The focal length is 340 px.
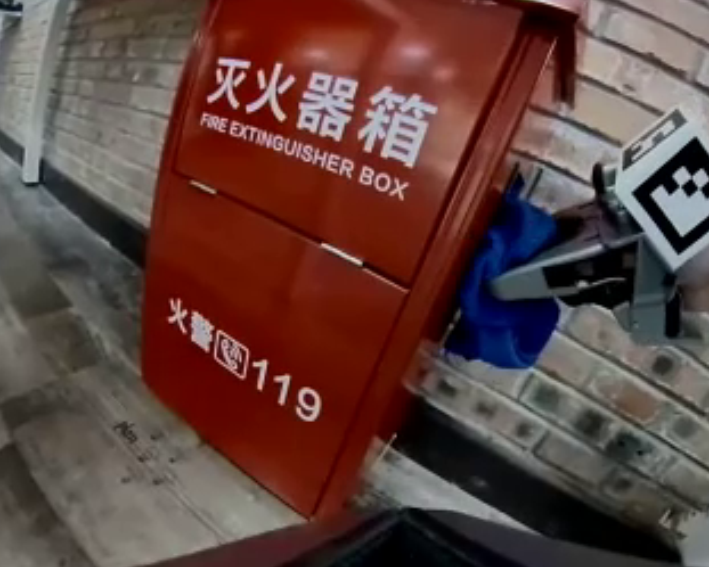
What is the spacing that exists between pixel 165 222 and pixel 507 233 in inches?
13.58

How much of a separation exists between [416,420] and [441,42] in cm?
46.6

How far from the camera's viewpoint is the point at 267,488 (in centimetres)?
36.7

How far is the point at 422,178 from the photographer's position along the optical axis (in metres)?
0.23

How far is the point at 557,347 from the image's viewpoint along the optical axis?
39.3cm

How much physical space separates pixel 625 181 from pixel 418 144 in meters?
0.13

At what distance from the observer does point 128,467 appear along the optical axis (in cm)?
34.6

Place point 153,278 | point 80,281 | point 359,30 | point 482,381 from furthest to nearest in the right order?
1. point 80,281
2. point 482,381
3. point 153,278
4. point 359,30

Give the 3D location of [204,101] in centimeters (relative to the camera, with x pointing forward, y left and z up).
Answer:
(31.6, 14.6, 17.8)

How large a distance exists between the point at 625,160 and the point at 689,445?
1.401 feet

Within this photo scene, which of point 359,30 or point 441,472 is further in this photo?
point 441,472

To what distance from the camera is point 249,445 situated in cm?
36.0

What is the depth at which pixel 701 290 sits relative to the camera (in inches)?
6.55

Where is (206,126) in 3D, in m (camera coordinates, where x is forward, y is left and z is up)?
(0.318, 0.142, 0.153)

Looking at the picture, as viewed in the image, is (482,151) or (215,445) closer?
(482,151)

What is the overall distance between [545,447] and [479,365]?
0.524 feet

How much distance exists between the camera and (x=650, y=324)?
198mm

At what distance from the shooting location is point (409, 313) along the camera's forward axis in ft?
0.81

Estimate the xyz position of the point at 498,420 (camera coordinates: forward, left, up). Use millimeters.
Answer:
(440, -206, -195)

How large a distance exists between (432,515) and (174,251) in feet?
1.22

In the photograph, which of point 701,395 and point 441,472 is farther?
point 441,472

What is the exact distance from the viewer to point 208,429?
1.292ft

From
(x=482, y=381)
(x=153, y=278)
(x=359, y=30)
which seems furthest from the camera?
(x=482, y=381)
